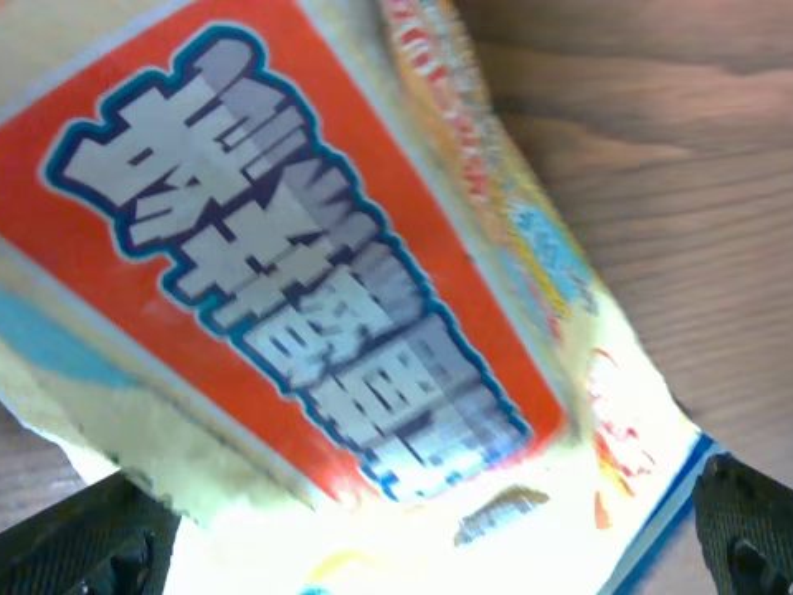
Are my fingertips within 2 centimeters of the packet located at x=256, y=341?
no
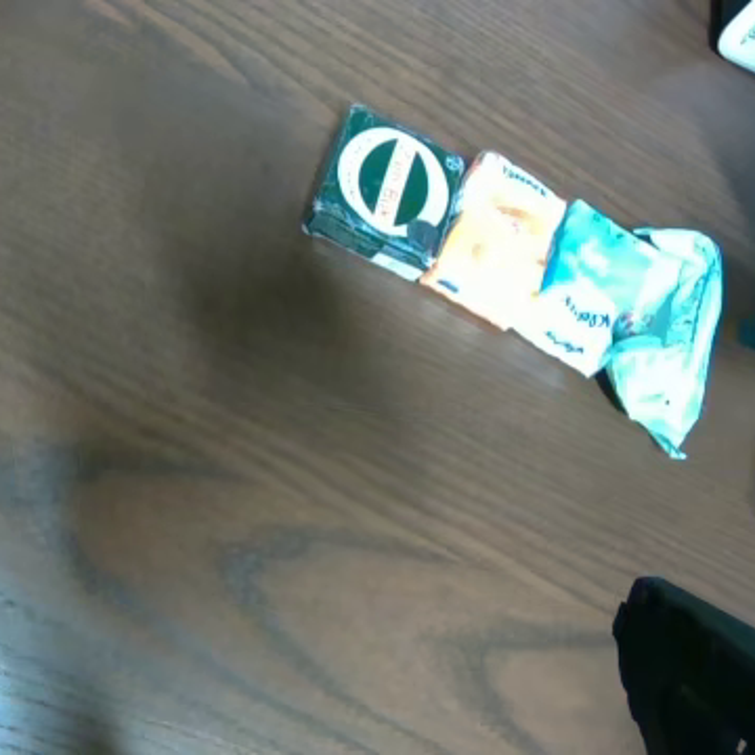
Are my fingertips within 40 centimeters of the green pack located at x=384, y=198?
yes
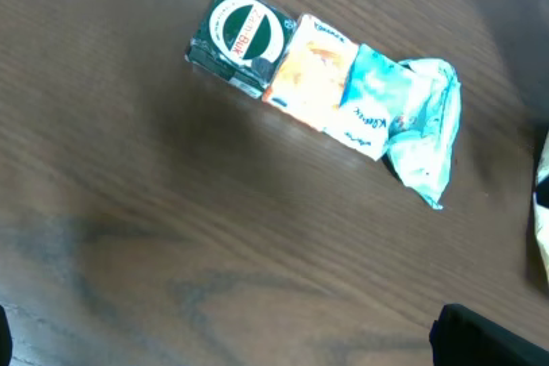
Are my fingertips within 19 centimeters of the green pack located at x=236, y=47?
no
